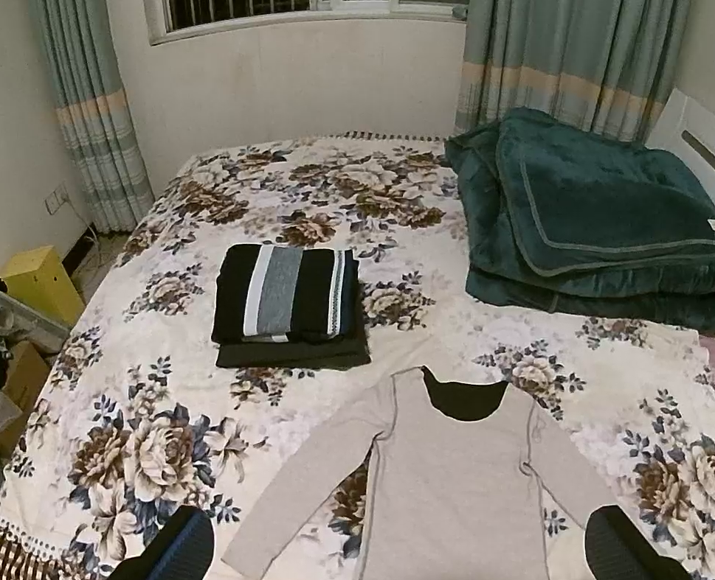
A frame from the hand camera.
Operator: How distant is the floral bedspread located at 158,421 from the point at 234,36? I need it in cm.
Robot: approx 164 cm
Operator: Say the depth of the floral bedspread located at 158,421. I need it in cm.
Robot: It's about 82 cm away.
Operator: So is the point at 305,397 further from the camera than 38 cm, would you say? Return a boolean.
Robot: True
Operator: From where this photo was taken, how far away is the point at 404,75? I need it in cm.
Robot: 173 cm from the camera.
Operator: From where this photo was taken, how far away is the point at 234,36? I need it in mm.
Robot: Estimated at 1701 mm.
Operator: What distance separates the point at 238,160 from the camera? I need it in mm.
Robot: It's about 1667 mm away.
